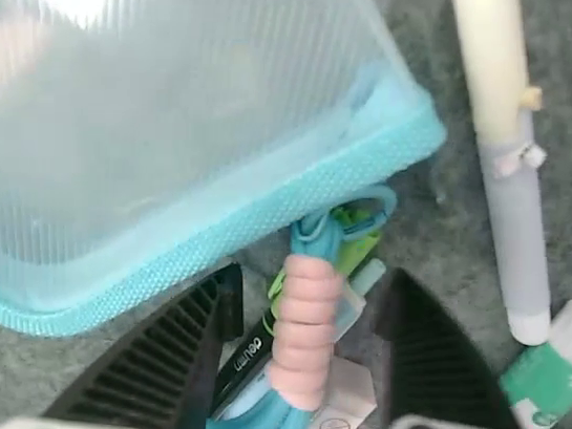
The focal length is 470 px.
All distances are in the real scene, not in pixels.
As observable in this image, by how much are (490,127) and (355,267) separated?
53 mm

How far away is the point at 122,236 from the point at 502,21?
111 mm

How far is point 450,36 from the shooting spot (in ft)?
0.359

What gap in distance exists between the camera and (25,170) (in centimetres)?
12.9

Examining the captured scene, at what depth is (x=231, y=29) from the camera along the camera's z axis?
0.109 m

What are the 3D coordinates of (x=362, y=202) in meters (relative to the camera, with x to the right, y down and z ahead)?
(0.020, -0.003, 0.124)

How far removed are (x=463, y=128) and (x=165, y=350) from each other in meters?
0.089

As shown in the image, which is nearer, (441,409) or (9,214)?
(441,409)

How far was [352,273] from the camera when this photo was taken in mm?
139

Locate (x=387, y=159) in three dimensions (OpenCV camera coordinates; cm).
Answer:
(2.2, -1.2, 10.2)

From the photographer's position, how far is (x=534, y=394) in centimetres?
14.5

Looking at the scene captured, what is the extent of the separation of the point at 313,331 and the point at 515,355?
8.6cm

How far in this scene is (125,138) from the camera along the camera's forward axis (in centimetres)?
12.4

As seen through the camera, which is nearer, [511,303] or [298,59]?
[298,59]

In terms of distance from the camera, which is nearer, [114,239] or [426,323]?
[426,323]

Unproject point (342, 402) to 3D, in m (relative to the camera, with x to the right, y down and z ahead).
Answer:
(0.018, 0.058, 0.149)

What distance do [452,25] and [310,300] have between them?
0.235 feet

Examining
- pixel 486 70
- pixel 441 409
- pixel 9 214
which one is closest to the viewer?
pixel 441 409

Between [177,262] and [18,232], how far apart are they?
57mm

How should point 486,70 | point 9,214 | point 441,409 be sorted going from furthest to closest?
point 9,214 > point 486,70 > point 441,409

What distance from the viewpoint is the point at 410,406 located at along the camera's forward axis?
8.7 cm

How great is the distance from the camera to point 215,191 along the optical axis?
12.6 cm

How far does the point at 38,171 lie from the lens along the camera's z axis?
12.9cm
